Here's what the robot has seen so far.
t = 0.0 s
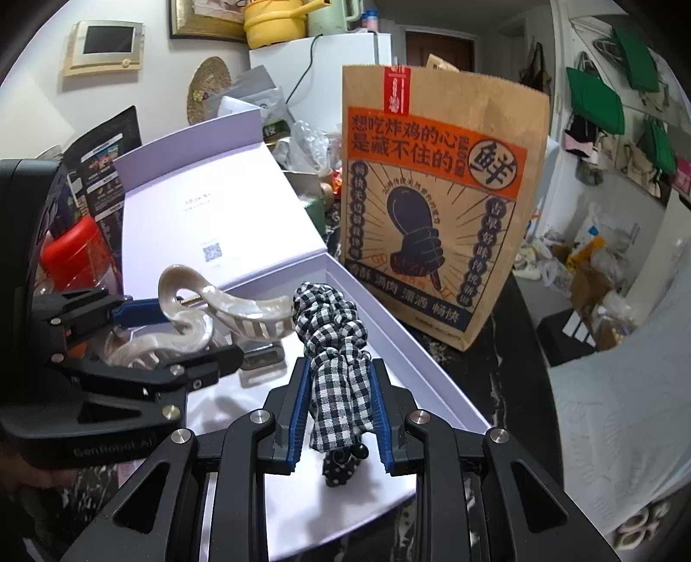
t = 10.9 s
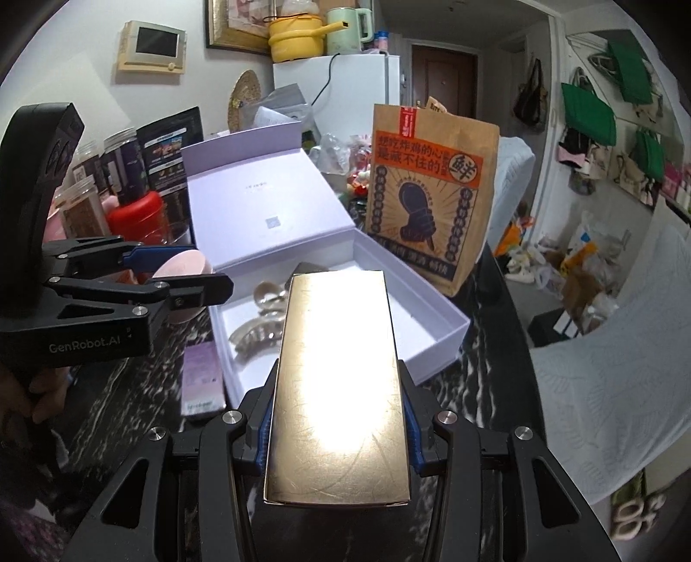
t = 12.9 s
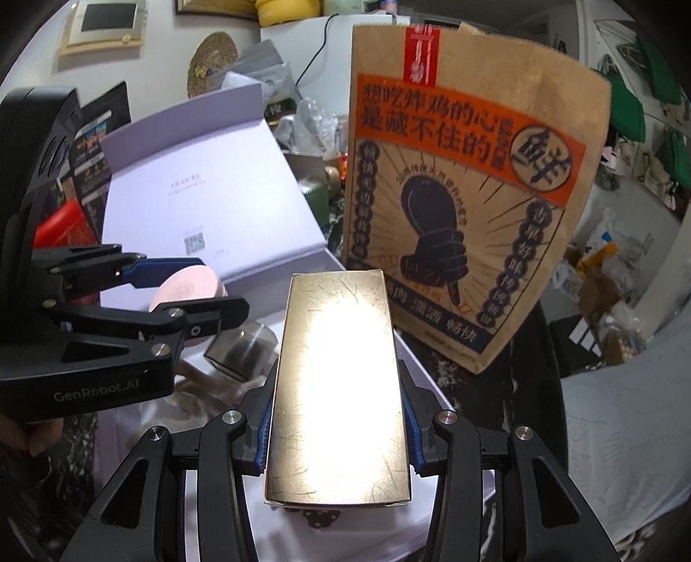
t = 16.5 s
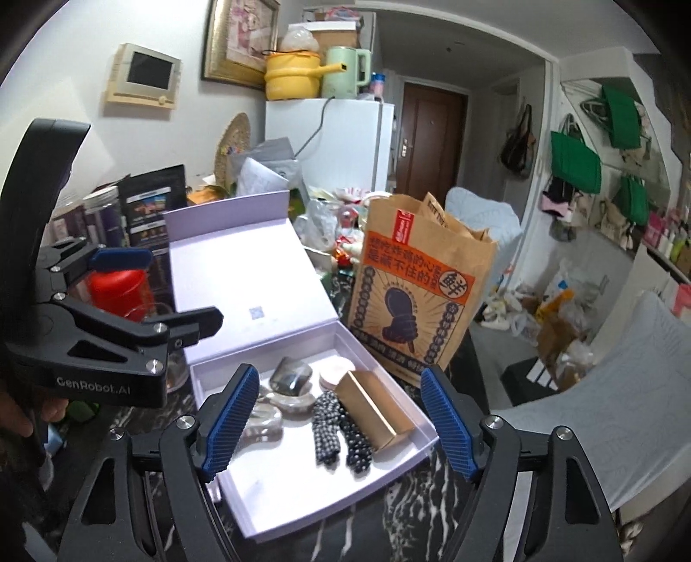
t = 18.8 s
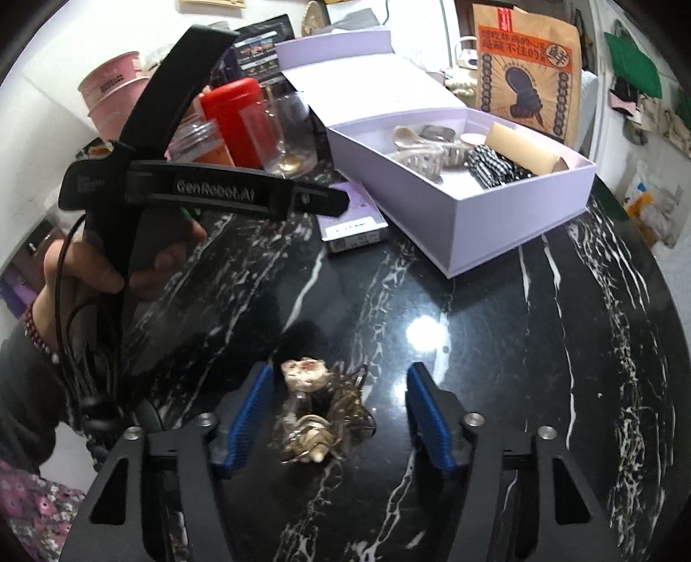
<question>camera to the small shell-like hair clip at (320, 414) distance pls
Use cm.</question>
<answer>11.2 cm</answer>
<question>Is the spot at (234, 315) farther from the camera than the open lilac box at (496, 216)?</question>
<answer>Yes</answer>
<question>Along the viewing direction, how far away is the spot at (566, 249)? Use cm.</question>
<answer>16.3 cm</answer>
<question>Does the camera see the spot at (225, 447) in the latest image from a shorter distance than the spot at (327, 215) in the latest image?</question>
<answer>Yes</answer>
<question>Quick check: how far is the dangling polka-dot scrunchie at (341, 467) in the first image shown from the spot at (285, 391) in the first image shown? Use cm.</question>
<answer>9.7 cm</answer>
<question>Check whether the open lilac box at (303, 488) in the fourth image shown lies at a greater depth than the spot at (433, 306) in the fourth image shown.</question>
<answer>No</answer>
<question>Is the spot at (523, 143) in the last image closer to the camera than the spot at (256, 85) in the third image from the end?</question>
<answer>Yes</answer>
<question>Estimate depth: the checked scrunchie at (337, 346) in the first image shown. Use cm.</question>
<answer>12.5 cm</answer>
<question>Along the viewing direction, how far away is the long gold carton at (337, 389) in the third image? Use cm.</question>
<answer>8.8 cm</answer>
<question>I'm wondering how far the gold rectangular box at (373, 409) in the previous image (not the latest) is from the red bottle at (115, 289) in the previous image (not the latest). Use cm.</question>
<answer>38.0 cm</answer>
